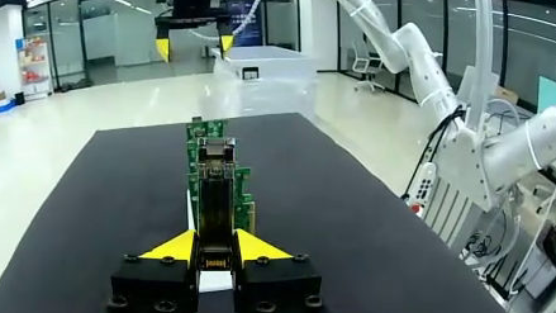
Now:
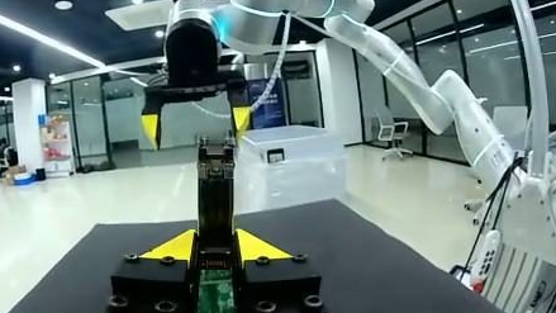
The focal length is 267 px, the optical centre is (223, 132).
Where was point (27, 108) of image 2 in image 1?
[4, 34]
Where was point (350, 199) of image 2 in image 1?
[319, 121]
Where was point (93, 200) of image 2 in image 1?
[71, 119]
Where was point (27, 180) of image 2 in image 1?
[6, 106]
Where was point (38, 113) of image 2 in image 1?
[15, 38]
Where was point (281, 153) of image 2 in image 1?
[256, 72]
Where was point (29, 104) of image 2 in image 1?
[6, 30]
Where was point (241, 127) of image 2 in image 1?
[226, 49]
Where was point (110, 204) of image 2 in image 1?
[90, 121]
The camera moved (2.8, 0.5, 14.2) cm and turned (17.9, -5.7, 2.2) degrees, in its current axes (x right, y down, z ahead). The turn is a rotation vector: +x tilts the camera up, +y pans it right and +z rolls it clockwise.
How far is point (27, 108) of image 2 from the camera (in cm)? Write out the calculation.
In image 1: (4, 34)
Lens distortion: too large to triangulate
Estimated depth ≈ 505.0 cm
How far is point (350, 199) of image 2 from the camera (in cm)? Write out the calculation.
In image 1: (319, 121)
Lens distortion: too large to triangulate
Estimated depth ≈ 274.2 cm
